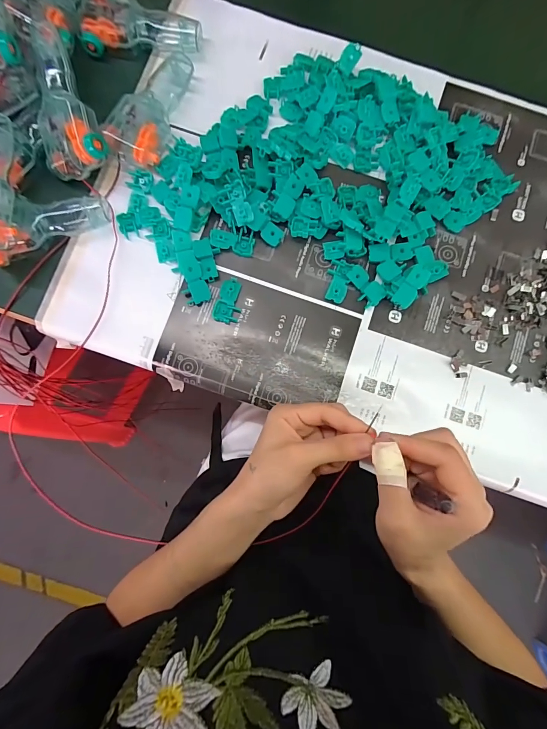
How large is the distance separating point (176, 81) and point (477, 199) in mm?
333

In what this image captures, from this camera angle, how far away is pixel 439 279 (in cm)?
34.6

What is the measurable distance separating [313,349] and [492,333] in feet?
0.597

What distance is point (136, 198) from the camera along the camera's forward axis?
349mm

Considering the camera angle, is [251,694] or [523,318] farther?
[523,318]

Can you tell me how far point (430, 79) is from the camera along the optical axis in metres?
0.372

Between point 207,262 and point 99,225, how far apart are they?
114mm

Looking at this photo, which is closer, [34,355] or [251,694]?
[251,694]

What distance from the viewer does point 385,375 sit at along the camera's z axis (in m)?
0.339

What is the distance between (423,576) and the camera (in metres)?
0.257

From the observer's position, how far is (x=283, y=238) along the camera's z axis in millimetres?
350

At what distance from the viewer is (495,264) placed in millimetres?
353

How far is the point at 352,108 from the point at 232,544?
42.3 centimetres

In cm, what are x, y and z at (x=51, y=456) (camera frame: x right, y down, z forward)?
(-69.8, 29.0, 108.3)

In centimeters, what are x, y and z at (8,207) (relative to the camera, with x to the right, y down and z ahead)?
(-23.2, -13.7, 30.0)

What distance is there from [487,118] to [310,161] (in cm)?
20.4

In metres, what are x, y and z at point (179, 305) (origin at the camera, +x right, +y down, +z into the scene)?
(-0.094, -0.059, 0.342)

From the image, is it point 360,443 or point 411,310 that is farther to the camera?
point 411,310

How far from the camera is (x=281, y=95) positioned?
360mm

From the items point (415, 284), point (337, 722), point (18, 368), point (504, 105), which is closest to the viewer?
point (337, 722)

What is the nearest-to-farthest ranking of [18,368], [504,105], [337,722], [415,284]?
[337,722] → [415,284] → [504,105] → [18,368]

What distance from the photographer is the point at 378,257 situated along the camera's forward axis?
0.347 metres

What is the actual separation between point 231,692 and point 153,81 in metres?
0.498
